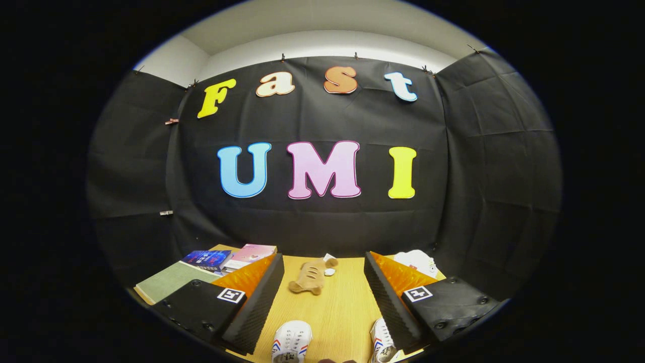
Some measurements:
Of the table @ [342, 307] and the bread-shaped toy @ [311, 276], the one with the larger depth is the bread-shaped toy.
The depth at the spot at [428, 239] is 84.9 cm.
Measured from the camera, the spot at [215, 101] is 78.4 cm away.
The range from the camera to the spot at [323, 189] is 80.8 cm.
The spot at [413, 100] appears at a camera distance of 77.8 cm.
The spot at [384, 174] sits 81.3 cm from the camera.
Going straight from the bread-shaped toy @ [311, 276] to the spot at [384, 174] covers 63.8 cm.
